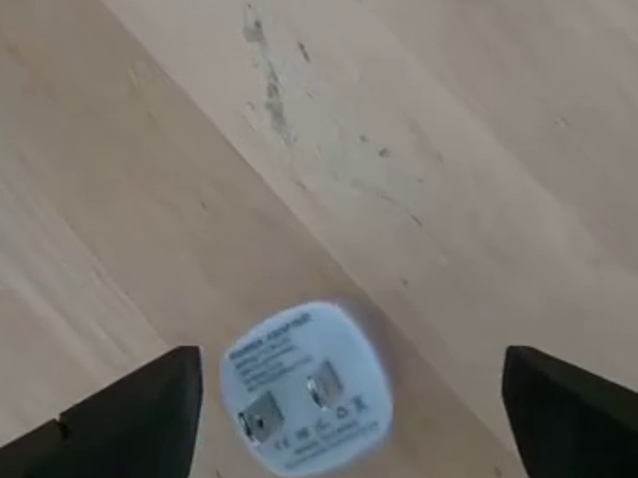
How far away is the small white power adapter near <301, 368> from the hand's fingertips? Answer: Around 9 mm.
